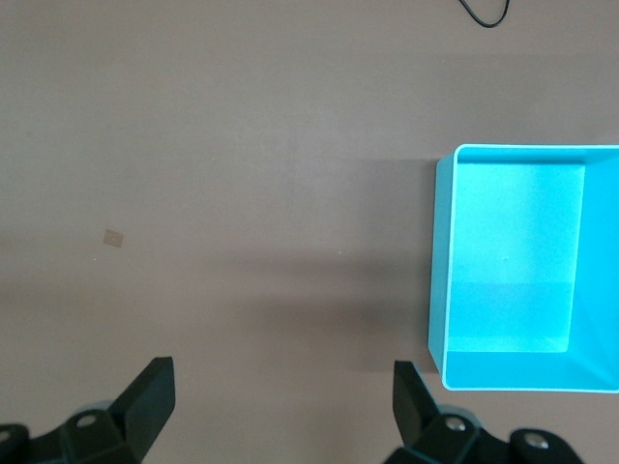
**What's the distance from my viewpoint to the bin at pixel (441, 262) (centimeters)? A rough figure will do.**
About 52 cm.

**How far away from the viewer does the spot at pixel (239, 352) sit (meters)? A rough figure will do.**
About 0.60 m.

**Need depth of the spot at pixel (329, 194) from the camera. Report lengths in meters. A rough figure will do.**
About 0.57 m.

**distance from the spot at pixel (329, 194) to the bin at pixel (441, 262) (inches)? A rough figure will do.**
About 7 in.

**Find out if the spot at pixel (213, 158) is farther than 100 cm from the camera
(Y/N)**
N.

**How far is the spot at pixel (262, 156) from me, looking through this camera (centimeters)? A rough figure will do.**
About 56 cm.

